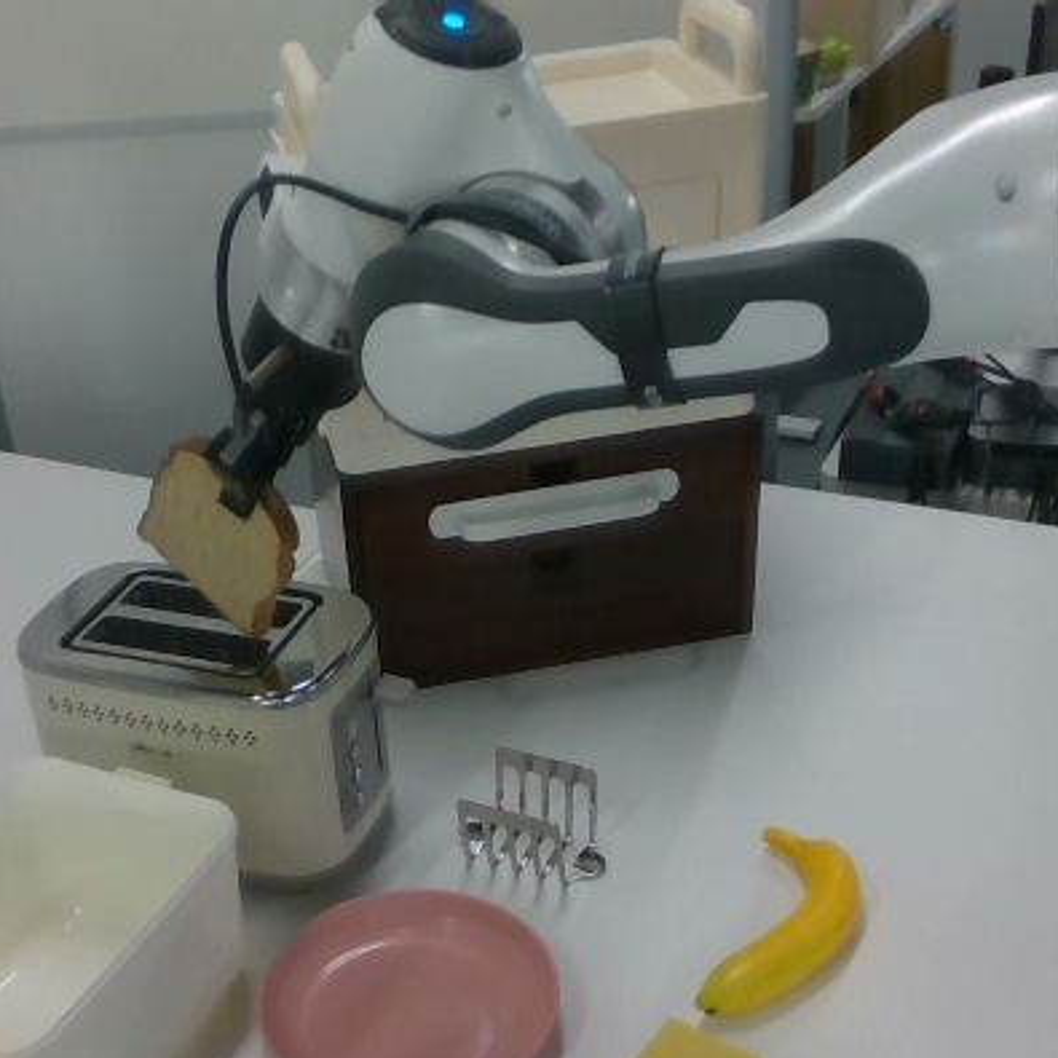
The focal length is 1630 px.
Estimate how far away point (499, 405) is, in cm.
73.4
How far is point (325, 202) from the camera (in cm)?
81.5
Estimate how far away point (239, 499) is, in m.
1.016
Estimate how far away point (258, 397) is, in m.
0.925
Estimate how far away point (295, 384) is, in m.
0.907
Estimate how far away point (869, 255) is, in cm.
64.6
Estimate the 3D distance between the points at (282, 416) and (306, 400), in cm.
2.5
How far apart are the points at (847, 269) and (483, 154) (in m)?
0.207
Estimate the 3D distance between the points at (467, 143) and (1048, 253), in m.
0.272
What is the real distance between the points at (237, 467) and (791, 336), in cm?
36.6
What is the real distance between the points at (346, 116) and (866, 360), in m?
0.277
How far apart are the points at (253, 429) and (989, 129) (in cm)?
43.4
